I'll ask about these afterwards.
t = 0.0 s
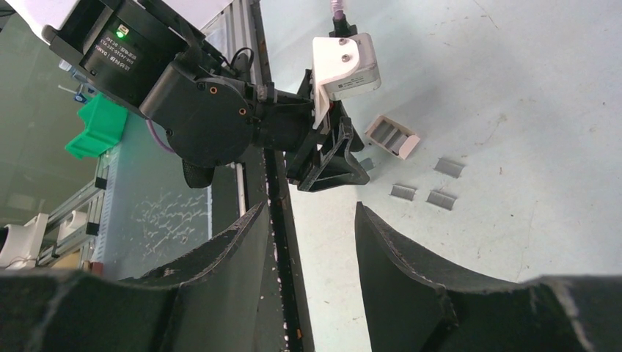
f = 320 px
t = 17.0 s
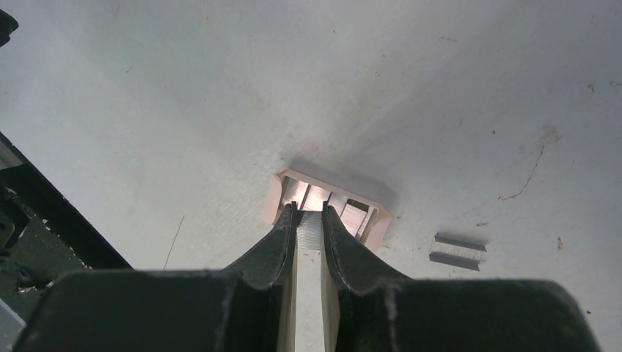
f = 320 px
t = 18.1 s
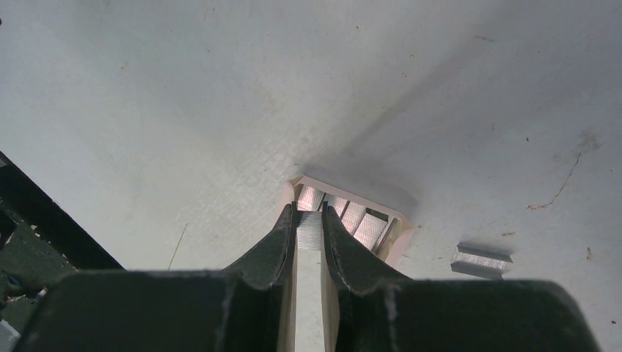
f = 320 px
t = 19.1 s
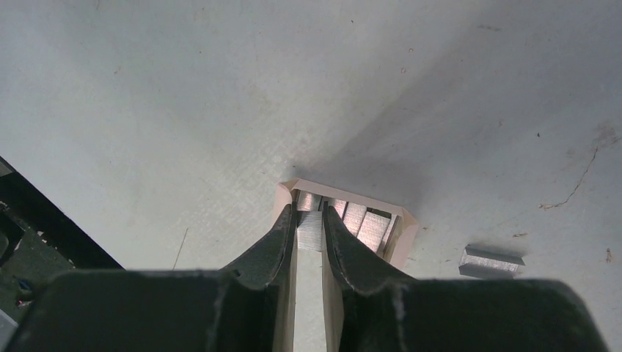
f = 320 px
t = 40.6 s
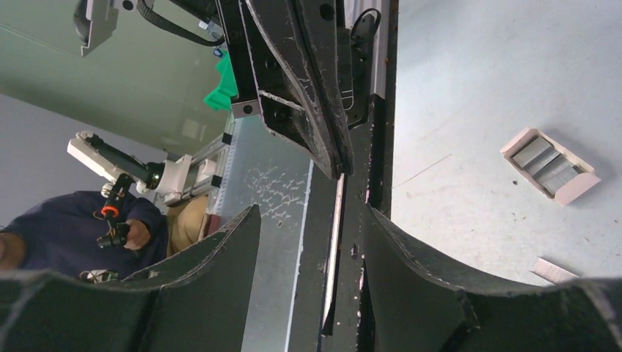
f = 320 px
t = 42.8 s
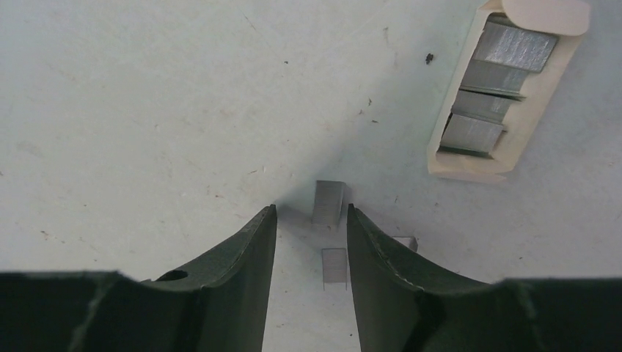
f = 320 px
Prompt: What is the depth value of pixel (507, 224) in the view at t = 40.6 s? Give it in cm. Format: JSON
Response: {"estimate_cm": 25.9}

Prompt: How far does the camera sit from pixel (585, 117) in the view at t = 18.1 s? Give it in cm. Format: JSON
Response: {"estimate_cm": 13.1}

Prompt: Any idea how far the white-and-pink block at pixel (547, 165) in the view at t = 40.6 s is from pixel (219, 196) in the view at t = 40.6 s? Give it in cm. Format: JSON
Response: {"estimate_cm": 69.2}

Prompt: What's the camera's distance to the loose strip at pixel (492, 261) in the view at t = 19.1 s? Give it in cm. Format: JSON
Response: {"estimate_cm": 15.1}

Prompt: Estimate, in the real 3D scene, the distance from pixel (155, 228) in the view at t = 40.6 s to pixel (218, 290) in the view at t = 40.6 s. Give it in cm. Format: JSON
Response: {"estimate_cm": 103.5}

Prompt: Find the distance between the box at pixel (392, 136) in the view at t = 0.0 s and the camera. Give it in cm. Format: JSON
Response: {"estimate_cm": 37.4}

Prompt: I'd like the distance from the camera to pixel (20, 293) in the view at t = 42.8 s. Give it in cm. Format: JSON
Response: {"estimate_cm": 3.2}

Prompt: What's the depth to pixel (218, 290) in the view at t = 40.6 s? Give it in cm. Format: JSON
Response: {"estimate_cm": 8.4}

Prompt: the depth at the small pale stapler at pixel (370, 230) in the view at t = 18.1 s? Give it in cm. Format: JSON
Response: {"estimate_cm": 16.1}

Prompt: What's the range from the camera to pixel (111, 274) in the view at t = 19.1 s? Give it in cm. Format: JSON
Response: {"estimate_cm": 3.4}

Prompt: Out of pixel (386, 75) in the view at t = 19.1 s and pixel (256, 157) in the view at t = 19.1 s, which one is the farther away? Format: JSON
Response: {"estimate": "pixel (256, 157) in the view at t = 19.1 s"}

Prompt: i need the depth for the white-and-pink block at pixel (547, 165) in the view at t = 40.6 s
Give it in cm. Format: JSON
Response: {"estimate_cm": 24.3}

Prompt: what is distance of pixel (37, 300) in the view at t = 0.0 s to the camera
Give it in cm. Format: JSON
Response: {"estimate_cm": 3.2}

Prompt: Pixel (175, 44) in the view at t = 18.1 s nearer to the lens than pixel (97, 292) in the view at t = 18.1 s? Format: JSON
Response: {"estimate": false}

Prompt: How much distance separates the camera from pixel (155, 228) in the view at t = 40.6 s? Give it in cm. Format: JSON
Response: {"estimate_cm": 99.4}

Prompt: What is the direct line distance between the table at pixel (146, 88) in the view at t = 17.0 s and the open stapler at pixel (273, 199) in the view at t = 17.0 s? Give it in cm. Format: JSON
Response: {"estimate_cm": 10.2}

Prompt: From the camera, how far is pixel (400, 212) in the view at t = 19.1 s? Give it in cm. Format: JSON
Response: {"estimate_cm": 15.3}

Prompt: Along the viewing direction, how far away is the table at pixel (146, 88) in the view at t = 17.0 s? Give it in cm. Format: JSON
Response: {"estimate_cm": 18.7}

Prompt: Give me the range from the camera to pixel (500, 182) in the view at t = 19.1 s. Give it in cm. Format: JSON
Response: {"estimate_cm": 14.0}

